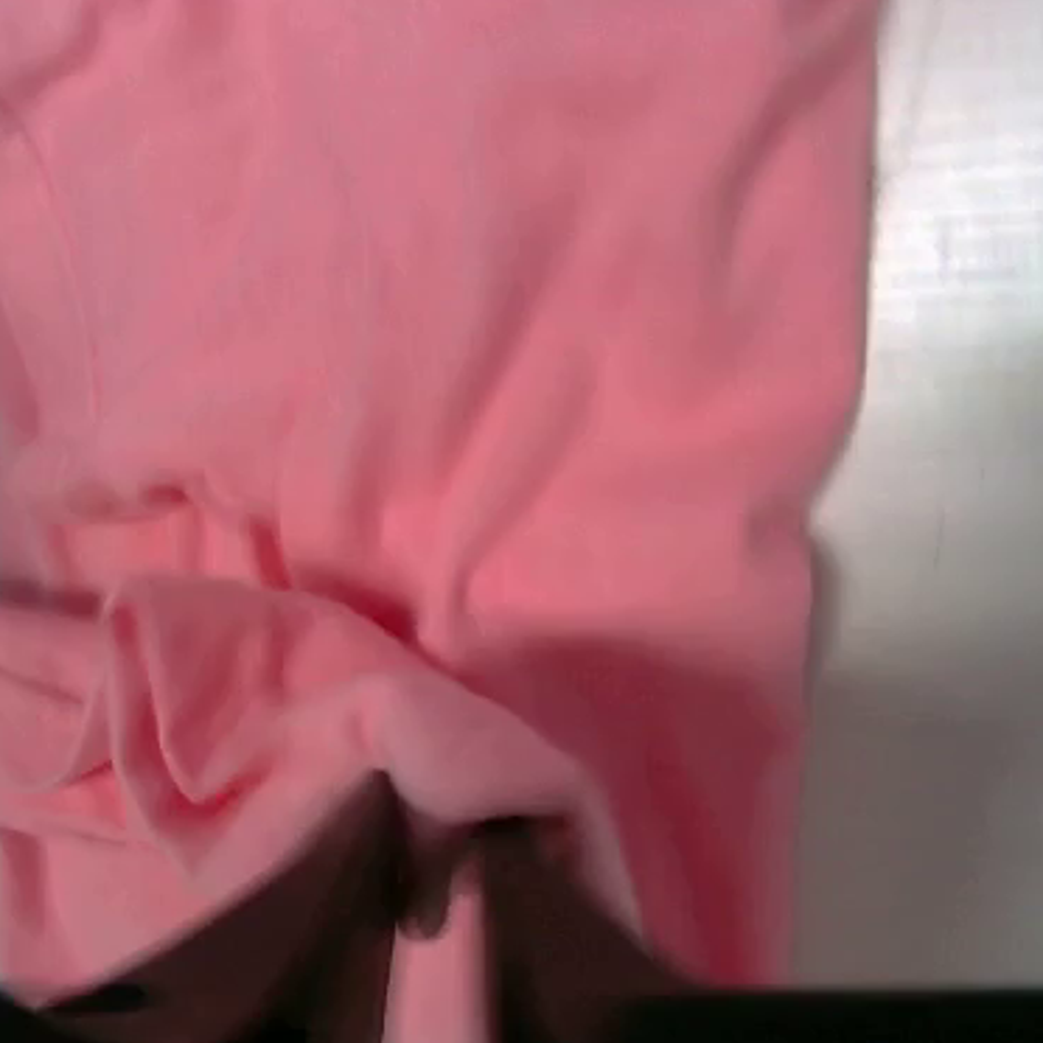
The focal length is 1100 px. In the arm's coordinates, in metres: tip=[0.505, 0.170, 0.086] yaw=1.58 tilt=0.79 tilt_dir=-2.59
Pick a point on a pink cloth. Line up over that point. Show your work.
Pink cloth: at (413, 323)
Where the gripper would land: (577, 714)
Gap right in the image ~ -0.031 m
Gap up in the image ~ 0.065 m
Image right, in the arm's axes = (cos(yaw), sin(yaw)) = (cos(1.58), sin(1.58)) = (-0.009, 1.000)
Image up, in the arm's axes = (-sin(yaw), cos(yaw)) = (-1.000, -0.009)
Move = gap right * image right + gap up * image up = -0.031 * (-0.009, 1.000) + 0.065 * (-1.000, -0.009) = (-0.065, -0.032) m
Target = tip + move = (0.505, 0.170) + (-0.065, -0.032) = (0.440, 0.138) m
Distance to move = sqrt((-0.065)**2 + (-0.032)**2) = 0.072 m
Lined up to begin with (within 0.02 m)? 0.072 >= 0.02, so no
